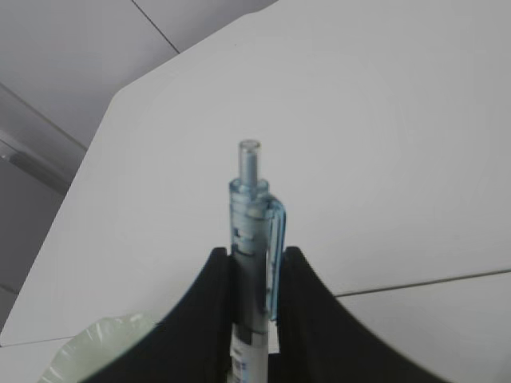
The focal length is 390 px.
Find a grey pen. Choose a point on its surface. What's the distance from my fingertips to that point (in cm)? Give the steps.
Where the fingertips would meet: pixel (253, 258), depth ≈ 12.1 cm
Grey pen: pixel (258, 215), depth ≈ 10.1 cm
Forward = object depth - fingertip depth = 10.1 - 12.1 = -2.0 cm
Right of the fingertips ≈ 0.1 cm
Down from the fingertips ≈ -1.5 cm
Straight-line distance = √(forward² + right² + down²) = √((-2.0)² + 0.1² + (-1.5)²) = 2.5 cm
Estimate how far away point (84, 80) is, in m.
1.016
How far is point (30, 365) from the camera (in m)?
0.527
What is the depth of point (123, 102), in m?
0.928
